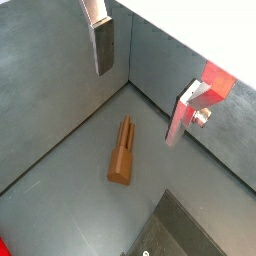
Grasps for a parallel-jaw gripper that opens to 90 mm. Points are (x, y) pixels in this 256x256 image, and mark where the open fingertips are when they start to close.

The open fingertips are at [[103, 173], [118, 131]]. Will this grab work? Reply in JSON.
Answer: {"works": false, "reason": "finger_hits_object"}

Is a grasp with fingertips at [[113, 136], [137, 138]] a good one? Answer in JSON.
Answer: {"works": true}

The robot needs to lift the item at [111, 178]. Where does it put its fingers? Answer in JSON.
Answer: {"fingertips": [[104, 152], [140, 166]]}

